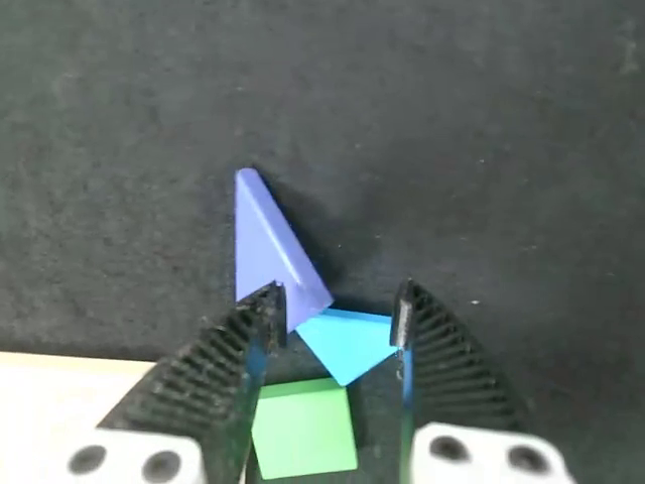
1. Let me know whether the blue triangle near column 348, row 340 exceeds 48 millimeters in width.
No
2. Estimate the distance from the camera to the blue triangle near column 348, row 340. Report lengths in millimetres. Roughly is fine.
155 millimeters
